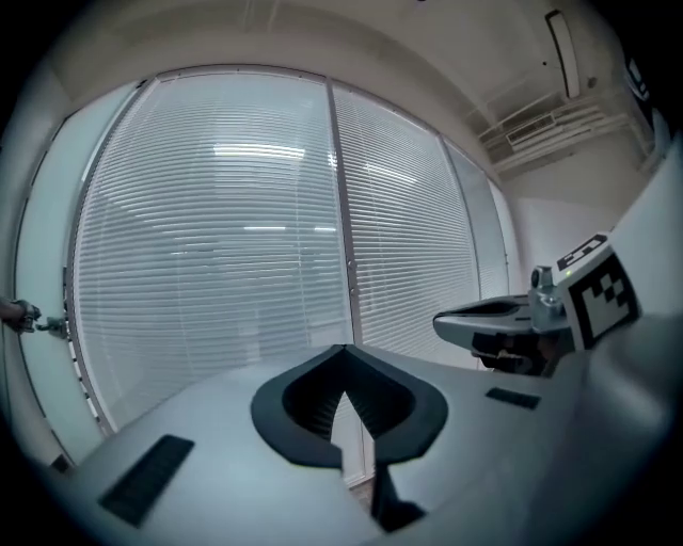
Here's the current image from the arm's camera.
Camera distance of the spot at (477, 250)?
105.2 cm.
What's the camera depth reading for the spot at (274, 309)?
45.4 cm.
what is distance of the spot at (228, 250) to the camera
41.8 cm.
